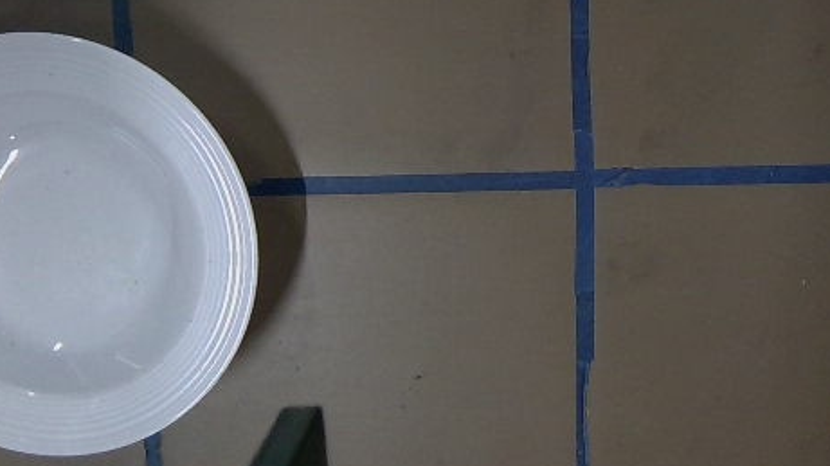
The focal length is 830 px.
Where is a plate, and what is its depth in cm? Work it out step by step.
Location: (96, 240)
Opposite edges: (95, 45), (95, 450)
Size in pixels = 450 - 45 = 405 px
True size ≈ 21.6 cm
Depth = focal length · true size / size in pixels = 830 · 21.6 / 405 = 44.3 cm
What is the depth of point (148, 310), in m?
0.450
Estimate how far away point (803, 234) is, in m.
0.448
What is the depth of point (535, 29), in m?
0.438
